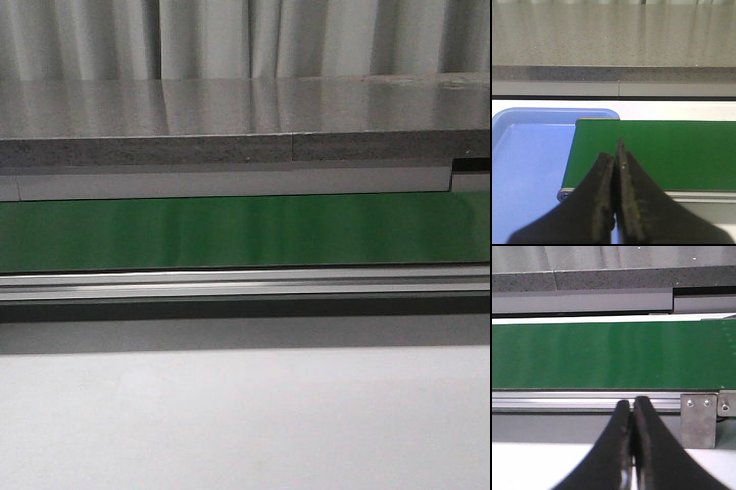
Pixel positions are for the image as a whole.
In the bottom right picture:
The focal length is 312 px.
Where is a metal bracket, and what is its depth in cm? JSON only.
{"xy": [698, 419], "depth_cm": 30.2}
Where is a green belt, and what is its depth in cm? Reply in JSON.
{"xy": [587, 356], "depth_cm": 35.6}
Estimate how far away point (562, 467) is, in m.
0.310
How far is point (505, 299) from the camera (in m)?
0.623
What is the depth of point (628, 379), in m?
0.313
